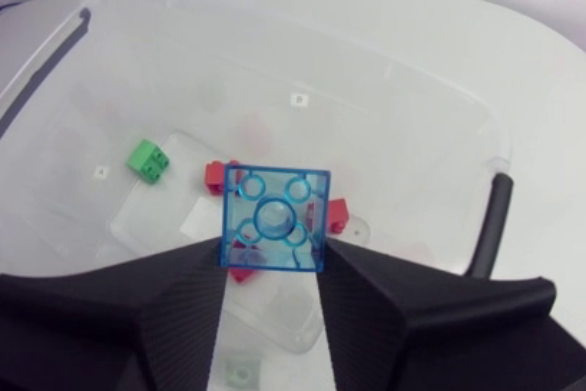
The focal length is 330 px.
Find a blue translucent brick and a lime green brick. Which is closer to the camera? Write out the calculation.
Blue translucent brick: pixel (275, 198), depth ≈ 9.8 cm
Lime green brick: pixel (148, 161), depth ≈ 29.2 cm
Compare the depths: 9.8 < 29.2
Answer: blue translucent brick
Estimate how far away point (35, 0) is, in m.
0.517
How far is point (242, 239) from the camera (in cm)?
9.7
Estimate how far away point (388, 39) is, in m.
0.390
